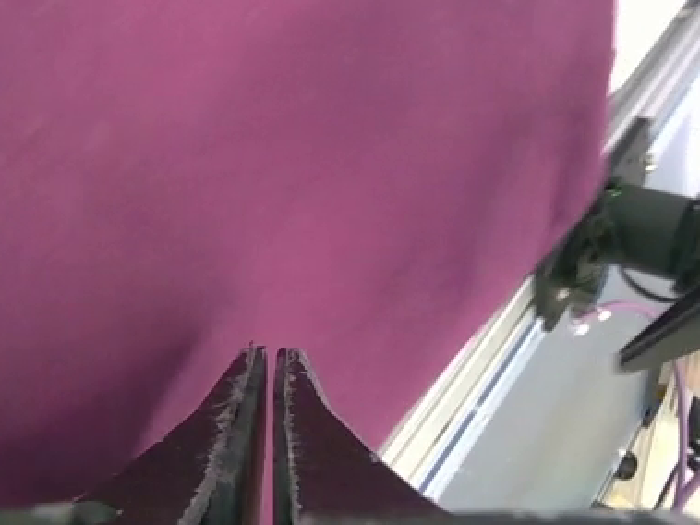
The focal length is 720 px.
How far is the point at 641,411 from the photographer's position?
3.404 ft

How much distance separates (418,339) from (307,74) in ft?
0.373

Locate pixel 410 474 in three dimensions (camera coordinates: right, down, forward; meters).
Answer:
(0.035, 0.123, 0.428)

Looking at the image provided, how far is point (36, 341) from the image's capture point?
0.411ft

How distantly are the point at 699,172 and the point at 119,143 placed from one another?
828 millimetres

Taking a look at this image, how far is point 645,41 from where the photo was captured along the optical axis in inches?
21.96

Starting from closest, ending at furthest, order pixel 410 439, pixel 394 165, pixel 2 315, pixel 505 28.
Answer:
pixel 2 315 → pixel 394 165 → pixel 505 28 → pixel 410 439

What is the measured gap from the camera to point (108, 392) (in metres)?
0.141

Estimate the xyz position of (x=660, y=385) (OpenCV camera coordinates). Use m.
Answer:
(0.453, 0.179, 1.080)

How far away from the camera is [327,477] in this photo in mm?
83

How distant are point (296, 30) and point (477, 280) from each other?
0.145 m

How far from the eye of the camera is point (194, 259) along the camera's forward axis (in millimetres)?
153

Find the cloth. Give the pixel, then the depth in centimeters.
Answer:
(172, 63), 13.3 centimeters

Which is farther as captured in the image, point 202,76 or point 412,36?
point 412,36

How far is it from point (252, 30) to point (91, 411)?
3.28 inches

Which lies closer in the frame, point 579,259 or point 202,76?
point 202,76

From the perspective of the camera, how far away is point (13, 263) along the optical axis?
118 mm

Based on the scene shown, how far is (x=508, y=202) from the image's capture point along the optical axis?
278mm
